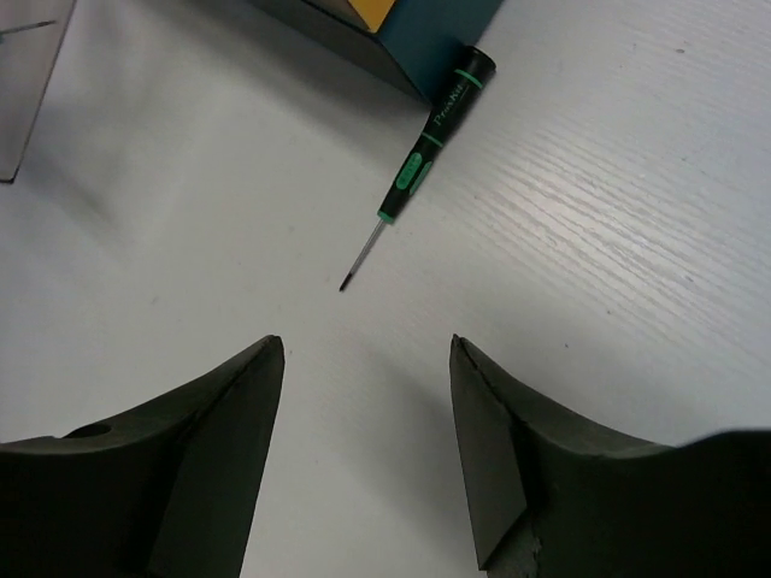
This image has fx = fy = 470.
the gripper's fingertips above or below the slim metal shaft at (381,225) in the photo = below
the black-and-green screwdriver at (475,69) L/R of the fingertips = right
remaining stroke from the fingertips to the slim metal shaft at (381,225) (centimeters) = 12.1
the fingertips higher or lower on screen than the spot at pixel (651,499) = higher
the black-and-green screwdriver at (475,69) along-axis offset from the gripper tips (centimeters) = 15.7
